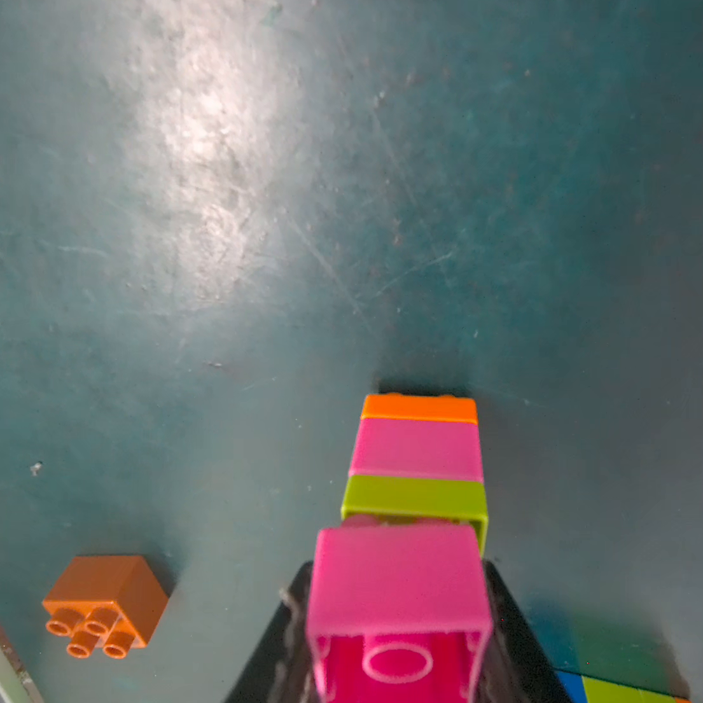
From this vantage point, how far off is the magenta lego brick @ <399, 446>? about 107 mm
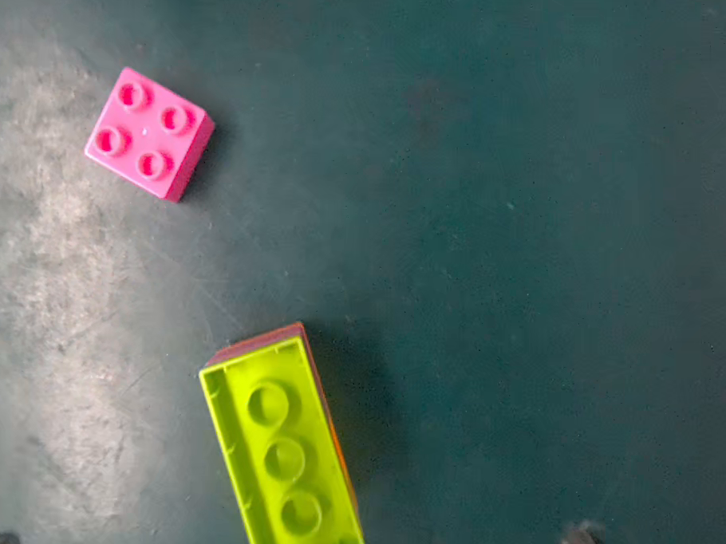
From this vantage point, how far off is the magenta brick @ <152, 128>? about 187 mm
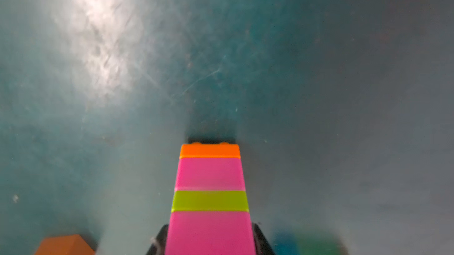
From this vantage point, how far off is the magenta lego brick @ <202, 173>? about 99 mm
